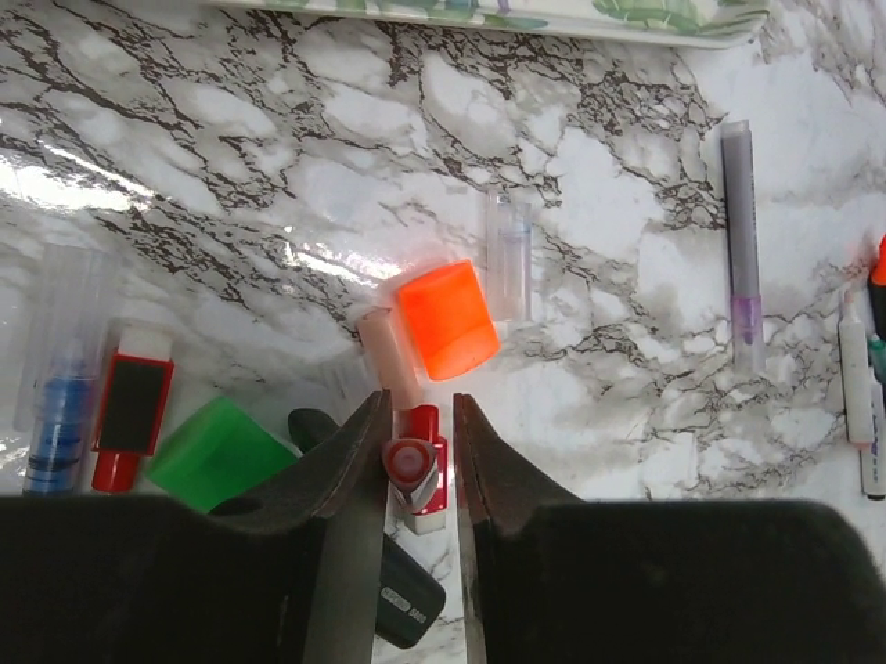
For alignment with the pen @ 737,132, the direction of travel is right.
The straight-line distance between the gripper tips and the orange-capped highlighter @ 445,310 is 3 centimetres.
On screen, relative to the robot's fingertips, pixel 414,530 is lower.
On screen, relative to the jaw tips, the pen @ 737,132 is higher.
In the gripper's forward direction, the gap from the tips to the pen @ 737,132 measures 14 centimetres.
